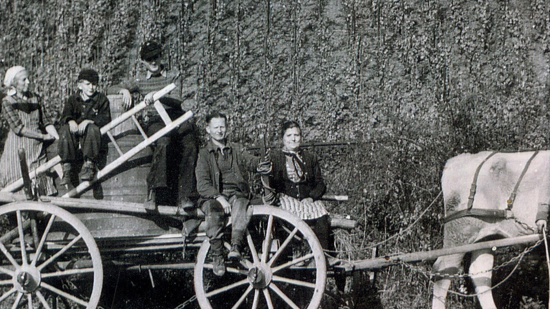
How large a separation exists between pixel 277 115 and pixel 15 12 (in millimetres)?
3761

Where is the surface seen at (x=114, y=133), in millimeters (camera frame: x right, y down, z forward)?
(-1519, -199, 7178)

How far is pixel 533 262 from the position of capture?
7.75m

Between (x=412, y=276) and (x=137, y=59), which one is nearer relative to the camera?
(x=412, y=276)

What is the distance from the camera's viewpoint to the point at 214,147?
6814 mm

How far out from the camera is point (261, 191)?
797cm

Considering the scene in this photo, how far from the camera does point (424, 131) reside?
9058 millimetres

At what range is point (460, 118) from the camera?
900 centimetres

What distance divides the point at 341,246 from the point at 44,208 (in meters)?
3.58

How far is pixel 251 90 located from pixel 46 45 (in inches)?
111

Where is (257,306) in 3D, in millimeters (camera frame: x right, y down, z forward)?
(-162, 1415, 6972)

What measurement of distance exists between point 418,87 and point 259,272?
4253 millimetres

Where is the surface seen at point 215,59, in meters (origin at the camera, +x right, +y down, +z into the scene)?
(-0.81, -1.31, 10.25)

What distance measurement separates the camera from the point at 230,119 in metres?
10.0

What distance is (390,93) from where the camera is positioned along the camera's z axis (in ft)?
31.6

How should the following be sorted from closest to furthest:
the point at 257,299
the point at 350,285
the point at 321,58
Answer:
the point at 257,299
the point at 350,285
the point at 321,58

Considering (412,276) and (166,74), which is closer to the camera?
(412,276)

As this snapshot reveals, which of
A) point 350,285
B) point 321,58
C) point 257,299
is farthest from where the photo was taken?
point 321,58

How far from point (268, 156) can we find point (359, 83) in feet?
10.7

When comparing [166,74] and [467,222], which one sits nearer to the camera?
[467,222]

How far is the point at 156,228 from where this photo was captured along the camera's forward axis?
690 cm

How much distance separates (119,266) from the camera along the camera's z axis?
693cm

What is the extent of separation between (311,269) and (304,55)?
404 centimetres
